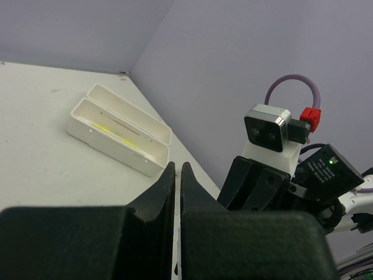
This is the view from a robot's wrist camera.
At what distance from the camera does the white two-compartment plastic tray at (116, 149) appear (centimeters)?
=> 57.0 centimeters.
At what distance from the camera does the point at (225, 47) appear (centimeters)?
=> 78.3 centimeters.
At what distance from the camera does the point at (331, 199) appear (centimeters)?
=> 26.4 centimeters.
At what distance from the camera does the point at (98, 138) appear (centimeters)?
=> 55.0 centimeters.
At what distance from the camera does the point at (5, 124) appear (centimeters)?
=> 46.5 centimeters.
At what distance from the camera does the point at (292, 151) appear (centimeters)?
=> 22.6 centimeters.
